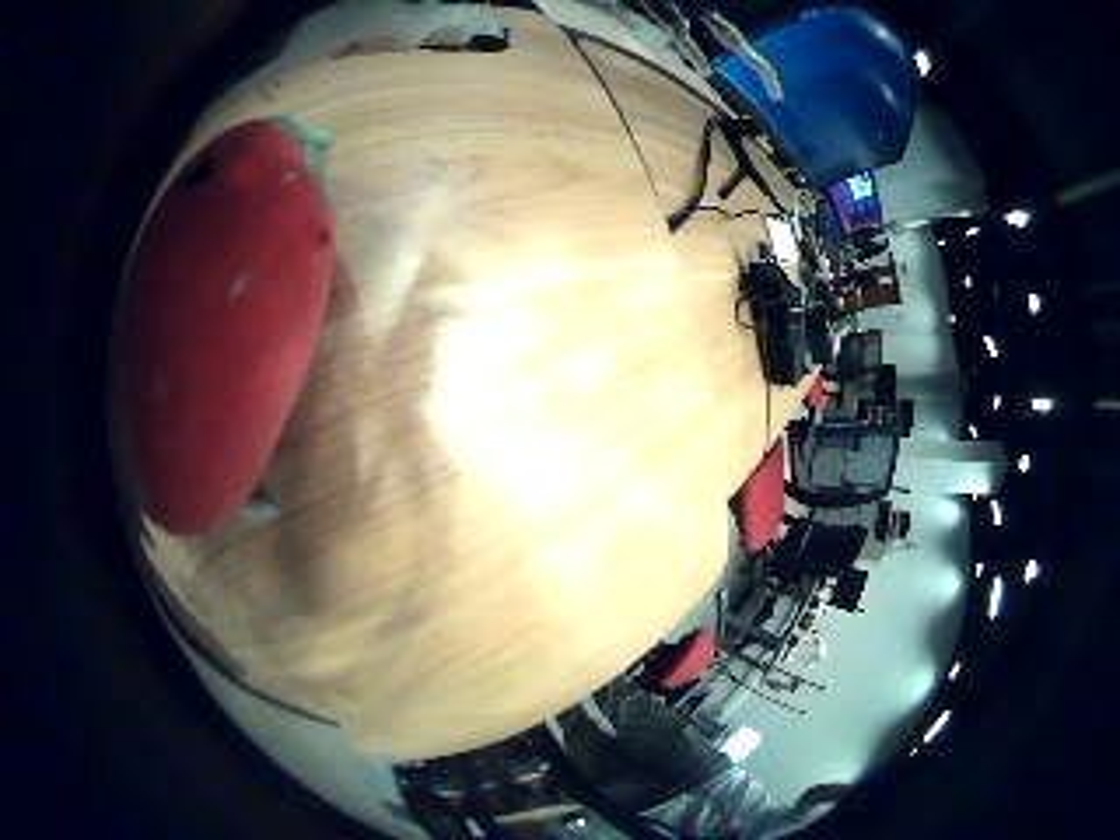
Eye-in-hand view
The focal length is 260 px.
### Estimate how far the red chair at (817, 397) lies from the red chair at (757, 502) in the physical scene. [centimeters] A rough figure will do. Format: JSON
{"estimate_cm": 115}

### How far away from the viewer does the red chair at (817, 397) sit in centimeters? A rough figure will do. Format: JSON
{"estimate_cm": 141}

